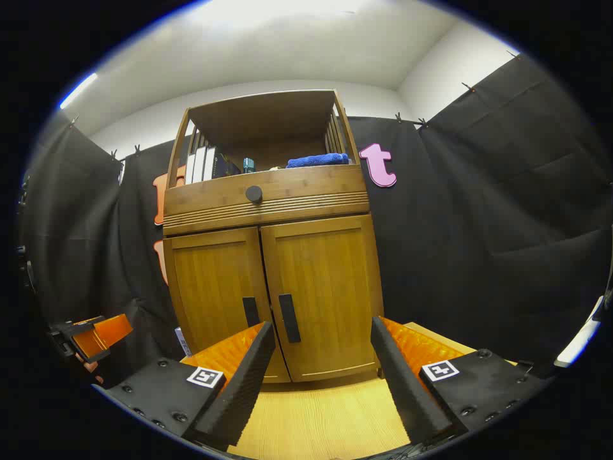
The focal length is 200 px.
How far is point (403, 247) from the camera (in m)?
1.019
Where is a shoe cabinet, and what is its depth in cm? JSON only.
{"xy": [273, 255], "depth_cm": 48.1}
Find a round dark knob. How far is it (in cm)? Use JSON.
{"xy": [253, 193], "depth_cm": 45.8}
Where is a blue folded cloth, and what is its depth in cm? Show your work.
Position in the image: (318, 160)
Edges: (287, 162), (349, 157)
Size in pixels = √((349 - 287)² + (162 - 157)²) = 62 px
Physical size ≈ 18.3 cm
Distance = focal length · physical size / size in pixels = 200 · 18.3 / 62 = 59.0 cm
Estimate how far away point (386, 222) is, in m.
1.024
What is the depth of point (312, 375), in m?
0.451
